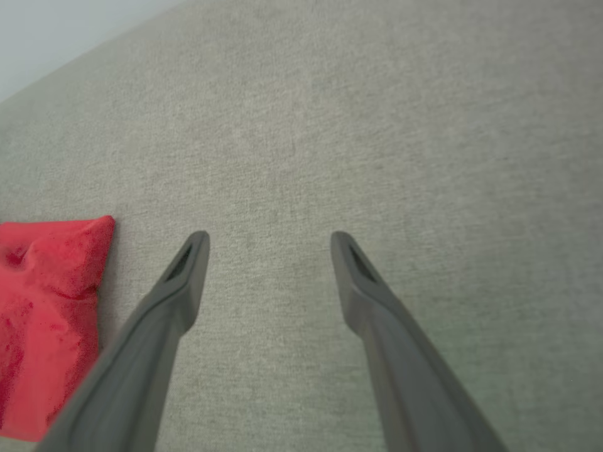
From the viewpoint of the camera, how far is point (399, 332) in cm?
7.2

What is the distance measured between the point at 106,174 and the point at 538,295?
0.28m

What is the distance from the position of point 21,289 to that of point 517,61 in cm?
32.4

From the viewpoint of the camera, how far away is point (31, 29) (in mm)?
460

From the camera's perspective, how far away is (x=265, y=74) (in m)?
0.22

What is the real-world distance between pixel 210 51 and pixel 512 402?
0.975 feet

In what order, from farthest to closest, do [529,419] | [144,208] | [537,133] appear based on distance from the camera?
1. [144,208]
2. [537,133]
3. [529,419]

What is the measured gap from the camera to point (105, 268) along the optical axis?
20.0cm

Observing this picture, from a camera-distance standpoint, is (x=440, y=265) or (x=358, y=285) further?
(x=440, y=265)

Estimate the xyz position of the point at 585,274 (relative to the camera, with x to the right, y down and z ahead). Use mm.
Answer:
(115, 20, 133)

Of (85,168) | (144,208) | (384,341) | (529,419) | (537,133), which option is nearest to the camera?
(384,341)

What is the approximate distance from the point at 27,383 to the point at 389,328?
0.756ft

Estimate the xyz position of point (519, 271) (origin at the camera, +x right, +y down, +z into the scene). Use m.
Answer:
(0.092, 0.019, 0.139)

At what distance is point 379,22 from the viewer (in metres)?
0.20

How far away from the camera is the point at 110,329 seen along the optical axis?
0.603ft

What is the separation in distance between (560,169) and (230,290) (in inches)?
6.65

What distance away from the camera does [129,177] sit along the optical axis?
0.726 feet

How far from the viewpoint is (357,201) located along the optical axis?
0.543ft

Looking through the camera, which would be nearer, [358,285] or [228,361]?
[358,285]

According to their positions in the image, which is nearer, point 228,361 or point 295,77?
point 228,361

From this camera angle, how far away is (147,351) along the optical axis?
6.2 centimetres

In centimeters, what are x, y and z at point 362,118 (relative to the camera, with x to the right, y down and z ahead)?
(3.4, -6.2, 18.1)

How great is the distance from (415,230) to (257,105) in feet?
0.43
